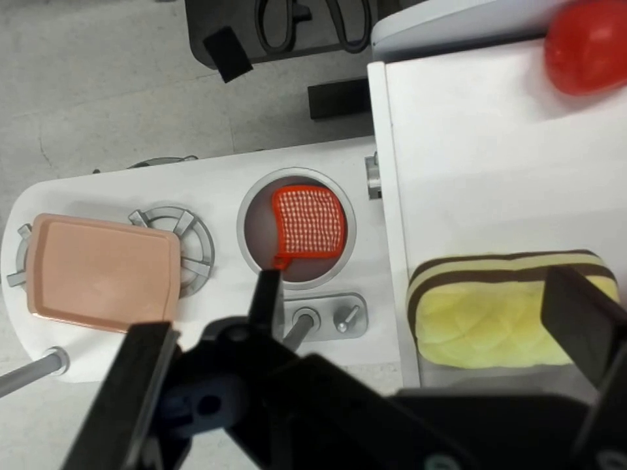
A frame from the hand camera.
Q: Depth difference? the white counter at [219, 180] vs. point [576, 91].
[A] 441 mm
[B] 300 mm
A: A
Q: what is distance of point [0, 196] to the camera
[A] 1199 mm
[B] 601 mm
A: A
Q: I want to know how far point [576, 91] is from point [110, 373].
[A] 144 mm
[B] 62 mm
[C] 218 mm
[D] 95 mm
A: C
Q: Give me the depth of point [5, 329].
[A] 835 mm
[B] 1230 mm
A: B
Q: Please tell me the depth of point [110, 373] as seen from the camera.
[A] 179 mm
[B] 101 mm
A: B
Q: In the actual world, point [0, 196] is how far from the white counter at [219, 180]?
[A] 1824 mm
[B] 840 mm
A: B
